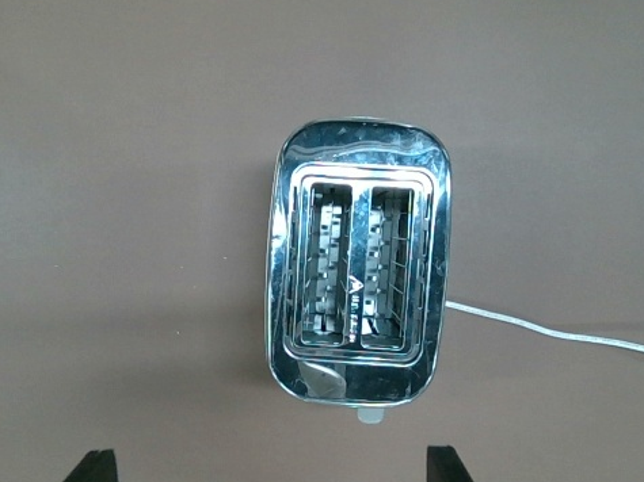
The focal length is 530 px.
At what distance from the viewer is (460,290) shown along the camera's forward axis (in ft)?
2.07

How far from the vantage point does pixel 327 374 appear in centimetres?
44.7

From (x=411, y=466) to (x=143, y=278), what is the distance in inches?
15.89

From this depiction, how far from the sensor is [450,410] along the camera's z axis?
24.99 inches

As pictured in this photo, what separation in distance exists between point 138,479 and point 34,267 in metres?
0.30

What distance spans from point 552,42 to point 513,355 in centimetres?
37.0

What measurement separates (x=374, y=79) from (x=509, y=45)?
16.0cm

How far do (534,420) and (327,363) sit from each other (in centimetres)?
33.6

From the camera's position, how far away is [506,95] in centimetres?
62.5

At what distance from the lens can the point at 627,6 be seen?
622mm

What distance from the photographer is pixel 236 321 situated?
63.4 cm

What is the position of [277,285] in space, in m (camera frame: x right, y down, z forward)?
(-0.039, 0.038, 0.450)

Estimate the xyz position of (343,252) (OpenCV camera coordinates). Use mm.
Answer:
(19, 11, 474)

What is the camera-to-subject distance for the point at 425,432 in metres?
0.64

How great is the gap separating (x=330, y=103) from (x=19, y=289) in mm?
444

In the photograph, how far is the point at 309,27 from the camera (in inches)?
24.62

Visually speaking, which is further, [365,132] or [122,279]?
[122,279]

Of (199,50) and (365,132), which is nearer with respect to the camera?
(365,132)

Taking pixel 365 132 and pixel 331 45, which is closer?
pixel 365 132

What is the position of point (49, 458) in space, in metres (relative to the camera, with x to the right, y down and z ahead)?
(-0.346, 0.277, 0.640)

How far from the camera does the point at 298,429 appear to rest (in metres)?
0.64
